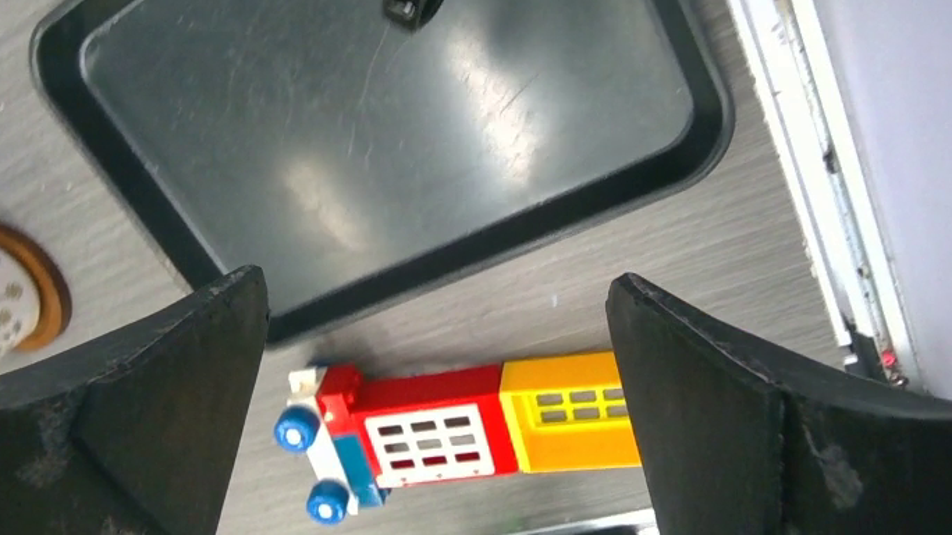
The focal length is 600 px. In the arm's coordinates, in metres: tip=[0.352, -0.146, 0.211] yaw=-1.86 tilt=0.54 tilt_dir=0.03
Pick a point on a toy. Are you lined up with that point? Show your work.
Toy: at (526, 415)
Going straight down, the gripper lands at: (507, 115)
Offset right in the image ≈ 0.020 m
Offset up in the image ≈ -0.188 m
Image right, in the arm's axes = (cos(yaw), sin(yaw)) = (cos(-1.86), sin(-1.86)) = (-0.285, -0.958)
Image up, in the arm's axes = (-sin(yaw), cos(yaw)) = (0.958, -0.285)
Move = offset right · image right + offset up · image up = 0.020 · (-0.285, -0.958) + (-0.188) · (0.958, -0.285) = (-0.186, 0.034) m
New position = tip + move = (0.352, -0.146) + (-0.186, 0.034) = (0.166, -0.112) m
Length of the move = √((-0.186)² + 0.034²) = 0.189 m
Lined up (within 0.02 m)? 0.189 ≥ 0.02, so no
